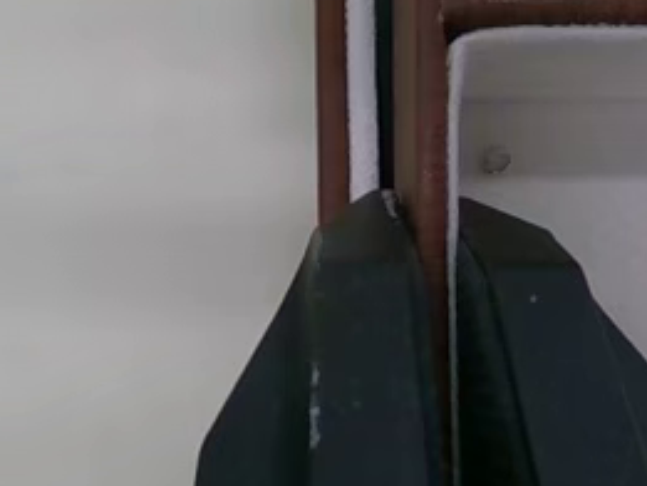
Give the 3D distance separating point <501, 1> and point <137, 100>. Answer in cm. 10.9
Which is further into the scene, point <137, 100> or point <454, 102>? point <137, 100>
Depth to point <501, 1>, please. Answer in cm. 7.9
